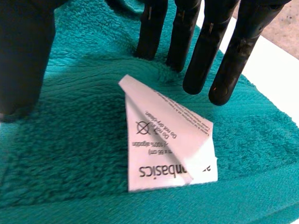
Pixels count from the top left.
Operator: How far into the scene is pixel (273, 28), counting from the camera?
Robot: Pixel (273, 28) sits about 59.6 centimetres away.
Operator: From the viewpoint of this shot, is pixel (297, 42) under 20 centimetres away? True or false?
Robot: false
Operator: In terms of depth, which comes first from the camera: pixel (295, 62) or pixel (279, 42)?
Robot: Looks like pixel (295, 62).
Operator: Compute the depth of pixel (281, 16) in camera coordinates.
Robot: Depth: 57.6 centimetres.
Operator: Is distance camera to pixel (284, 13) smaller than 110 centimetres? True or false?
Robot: true
